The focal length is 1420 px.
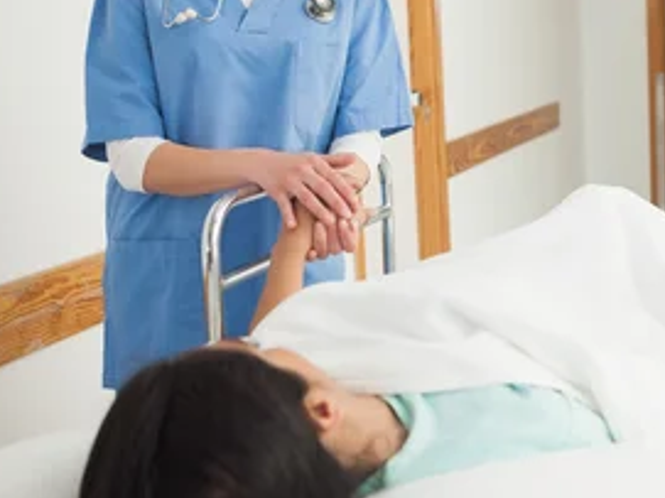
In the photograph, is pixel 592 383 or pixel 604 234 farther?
pixel 604 234

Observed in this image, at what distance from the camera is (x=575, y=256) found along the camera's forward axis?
2.10 meters

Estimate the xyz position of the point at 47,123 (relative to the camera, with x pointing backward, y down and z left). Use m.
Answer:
(-2.88, -0.25, 0.56)

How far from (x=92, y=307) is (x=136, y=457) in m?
1.89

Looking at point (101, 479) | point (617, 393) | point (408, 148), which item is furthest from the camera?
point (408, 148)

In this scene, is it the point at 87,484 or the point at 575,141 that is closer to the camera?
the point at 87,484

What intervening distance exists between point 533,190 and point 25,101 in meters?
4.12

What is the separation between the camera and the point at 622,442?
146 centimetres

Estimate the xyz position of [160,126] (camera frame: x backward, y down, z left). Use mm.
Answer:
(-2072, -177, 245)

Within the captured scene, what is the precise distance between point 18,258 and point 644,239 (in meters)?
1.26

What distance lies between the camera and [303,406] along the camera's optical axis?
1308mm

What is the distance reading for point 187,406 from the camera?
1195 millimetres

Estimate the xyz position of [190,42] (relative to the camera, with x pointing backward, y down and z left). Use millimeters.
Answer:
(-2070, -298, 205)

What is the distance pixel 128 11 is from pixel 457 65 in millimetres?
3545

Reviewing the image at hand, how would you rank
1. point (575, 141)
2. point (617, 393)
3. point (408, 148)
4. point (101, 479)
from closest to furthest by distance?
point (101, 479) < point (617, 393) < point (408, 148) < point (575, 141)

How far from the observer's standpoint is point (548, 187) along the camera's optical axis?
22.6 ft

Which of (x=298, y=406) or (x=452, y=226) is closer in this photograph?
(x=298, y=406)

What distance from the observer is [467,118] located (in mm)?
5591

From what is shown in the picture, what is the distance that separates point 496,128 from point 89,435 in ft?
15.0

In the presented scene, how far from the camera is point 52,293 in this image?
291cm

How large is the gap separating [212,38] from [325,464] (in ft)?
3.15

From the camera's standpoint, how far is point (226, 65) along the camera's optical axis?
2.09m

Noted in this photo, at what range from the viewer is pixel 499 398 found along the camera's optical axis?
5.17 ft
